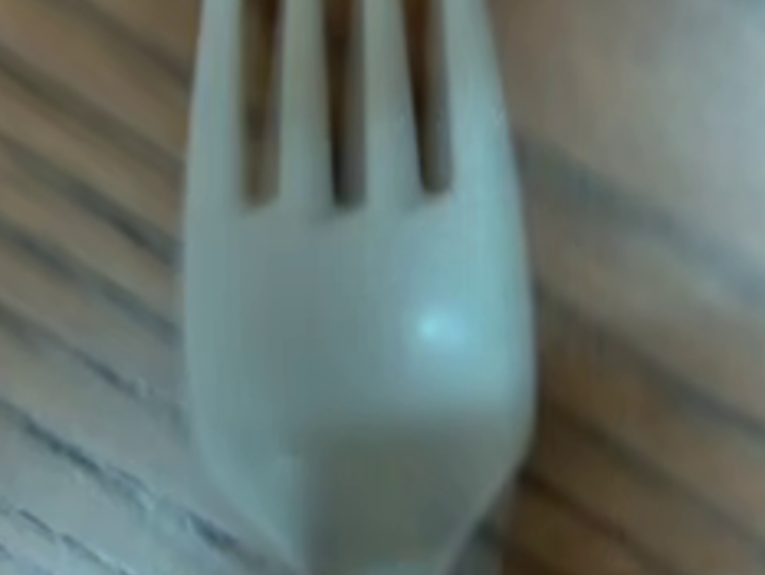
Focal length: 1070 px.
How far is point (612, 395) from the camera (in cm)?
9.2
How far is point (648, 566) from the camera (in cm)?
9.7
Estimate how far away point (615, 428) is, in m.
0.093
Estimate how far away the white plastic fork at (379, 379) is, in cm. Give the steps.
Real span ≈ 2.9 cm
Opposite edges: (188, 379), (533, 379)
Span in pixels = 533 − 188 = 345 px
Depth = focal length × real span ÷ span in pixels = 1070 × 2.9 ÷ 345 = 9.0 cm
